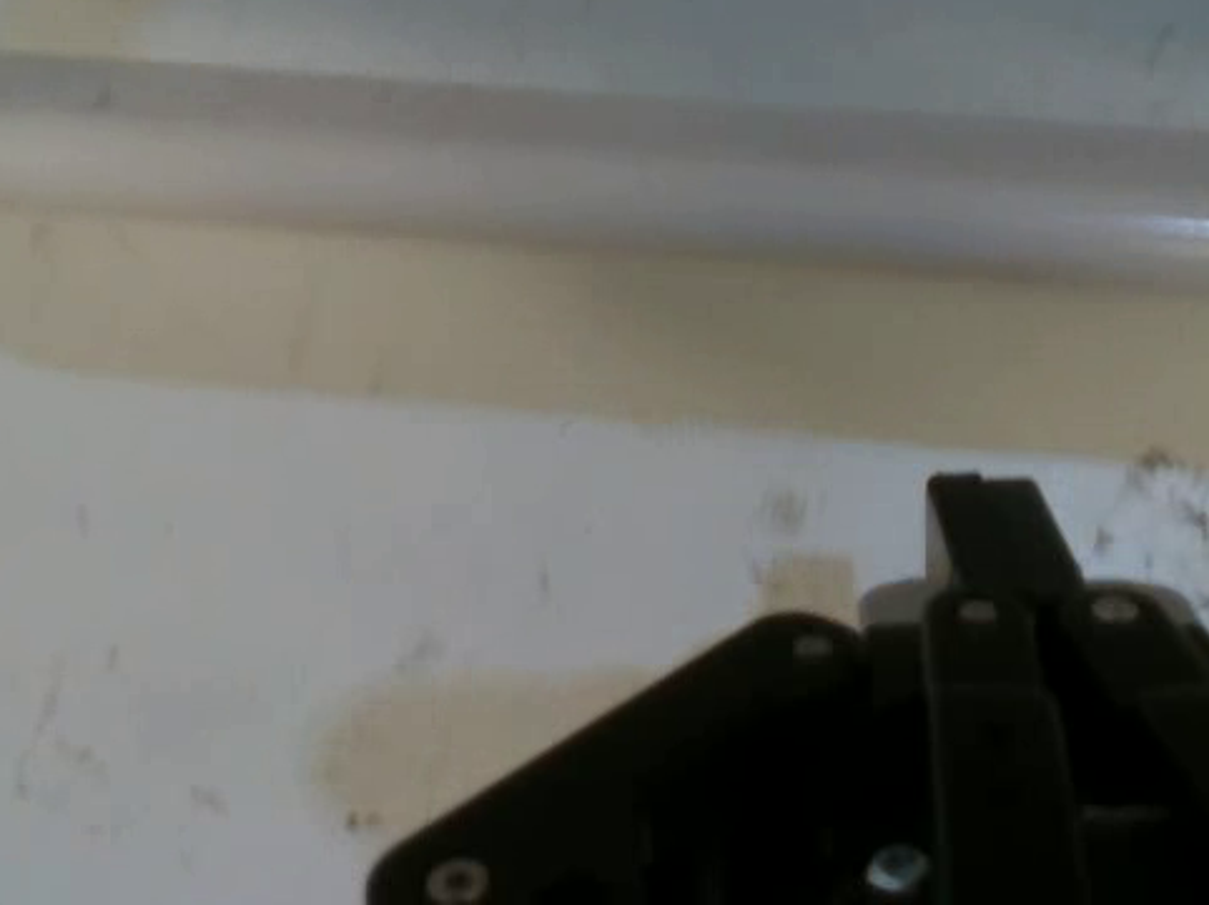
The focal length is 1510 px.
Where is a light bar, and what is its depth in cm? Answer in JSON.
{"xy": [713, 176], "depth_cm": 19.3}
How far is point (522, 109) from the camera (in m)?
0.201
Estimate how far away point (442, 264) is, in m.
0.308
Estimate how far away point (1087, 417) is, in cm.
29.4
